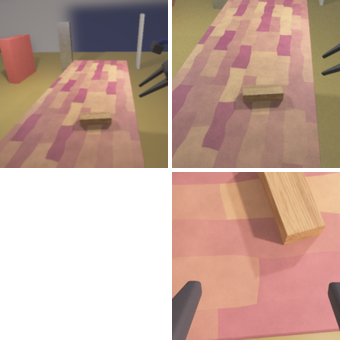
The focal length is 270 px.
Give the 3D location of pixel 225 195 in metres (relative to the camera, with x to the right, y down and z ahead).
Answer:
(-0.041, -0.080, 0.361)

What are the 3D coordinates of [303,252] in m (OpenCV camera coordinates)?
(0.059, -0.004, 0.338)

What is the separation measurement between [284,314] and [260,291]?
0.125 feet

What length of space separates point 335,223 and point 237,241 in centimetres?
12.8

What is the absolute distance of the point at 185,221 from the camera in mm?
347

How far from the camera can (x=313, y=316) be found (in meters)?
0.313

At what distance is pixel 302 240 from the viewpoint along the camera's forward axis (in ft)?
1.127

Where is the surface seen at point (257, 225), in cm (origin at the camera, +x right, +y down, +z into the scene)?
(0.2, -4.0, 34.9)

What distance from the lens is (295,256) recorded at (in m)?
0.336

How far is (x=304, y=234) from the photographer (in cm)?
32.7

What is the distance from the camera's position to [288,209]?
323 millimetres

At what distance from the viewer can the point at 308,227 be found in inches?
12.44

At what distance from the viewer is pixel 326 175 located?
1.236 ft

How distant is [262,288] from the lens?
32.2 centimetres

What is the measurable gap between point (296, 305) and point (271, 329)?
0.040 metres
